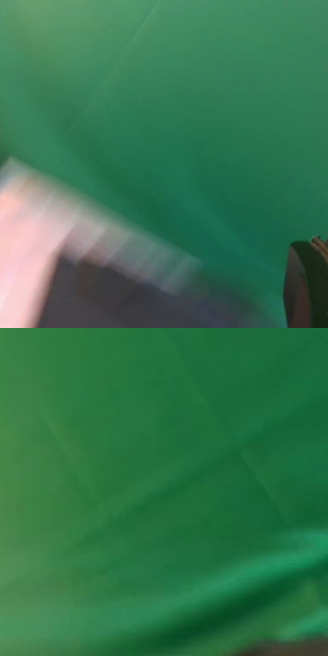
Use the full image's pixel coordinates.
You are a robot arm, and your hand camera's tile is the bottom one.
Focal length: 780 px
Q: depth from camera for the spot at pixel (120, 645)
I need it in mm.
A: 739
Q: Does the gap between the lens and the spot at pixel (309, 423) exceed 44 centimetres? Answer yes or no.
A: Yes.
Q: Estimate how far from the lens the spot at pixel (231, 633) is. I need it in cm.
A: 72.9
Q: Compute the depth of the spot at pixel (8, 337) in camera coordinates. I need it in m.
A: 0.663
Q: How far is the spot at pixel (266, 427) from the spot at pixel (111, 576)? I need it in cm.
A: 19.9
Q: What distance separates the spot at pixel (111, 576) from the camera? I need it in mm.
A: 725
